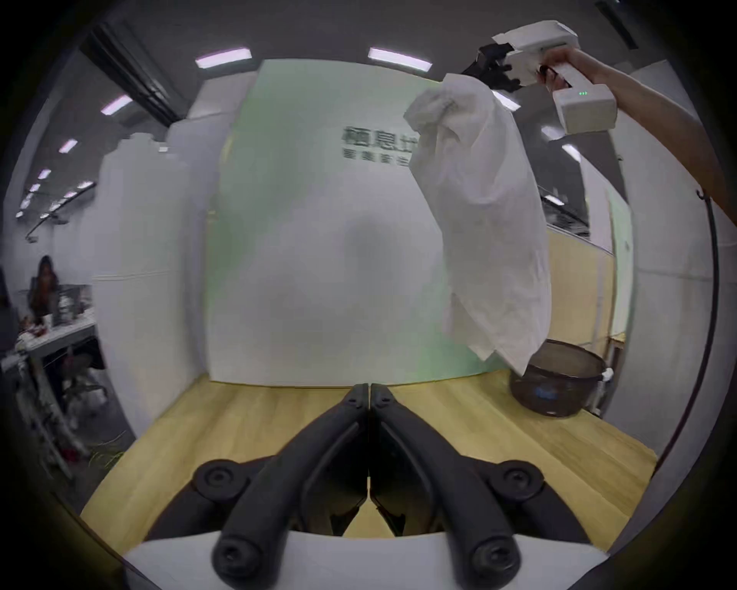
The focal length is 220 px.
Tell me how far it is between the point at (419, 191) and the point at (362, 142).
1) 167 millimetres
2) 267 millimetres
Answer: 2
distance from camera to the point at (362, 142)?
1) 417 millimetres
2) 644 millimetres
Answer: 2
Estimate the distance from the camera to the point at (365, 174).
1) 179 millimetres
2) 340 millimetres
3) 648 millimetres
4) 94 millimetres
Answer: 3
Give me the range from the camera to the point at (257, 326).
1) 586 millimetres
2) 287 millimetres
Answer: 1
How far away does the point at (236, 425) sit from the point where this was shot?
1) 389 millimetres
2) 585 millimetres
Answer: 1
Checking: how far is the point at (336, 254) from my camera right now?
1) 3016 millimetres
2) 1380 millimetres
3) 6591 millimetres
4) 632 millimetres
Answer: 4
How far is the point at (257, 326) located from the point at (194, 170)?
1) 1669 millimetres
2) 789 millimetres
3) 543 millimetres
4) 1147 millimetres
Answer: 3
